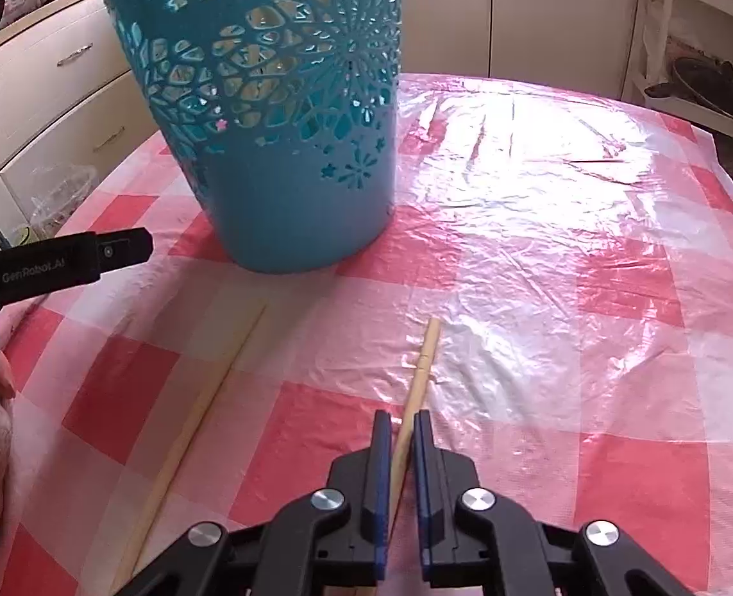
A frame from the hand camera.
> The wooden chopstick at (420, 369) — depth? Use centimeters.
14.6 centimeters
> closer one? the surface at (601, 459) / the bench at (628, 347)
the surface at (601, 459)
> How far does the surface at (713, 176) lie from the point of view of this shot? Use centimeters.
21.3 centimeters
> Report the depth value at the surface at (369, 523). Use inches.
2.9 inches
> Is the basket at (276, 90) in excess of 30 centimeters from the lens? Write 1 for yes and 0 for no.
0
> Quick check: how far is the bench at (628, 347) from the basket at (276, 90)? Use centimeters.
16.6 centimeters
